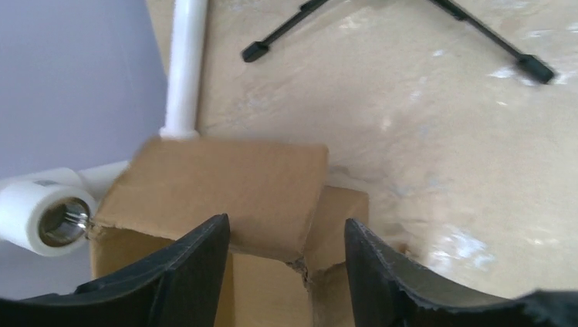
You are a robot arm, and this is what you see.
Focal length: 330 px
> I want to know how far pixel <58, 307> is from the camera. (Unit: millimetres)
43 mm
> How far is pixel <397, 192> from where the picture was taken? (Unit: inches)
9.7 in
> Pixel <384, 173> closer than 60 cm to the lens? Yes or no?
yes
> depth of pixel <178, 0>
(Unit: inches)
10.7 in
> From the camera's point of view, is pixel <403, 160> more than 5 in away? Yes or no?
yes
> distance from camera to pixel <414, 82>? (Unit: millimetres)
230 mm
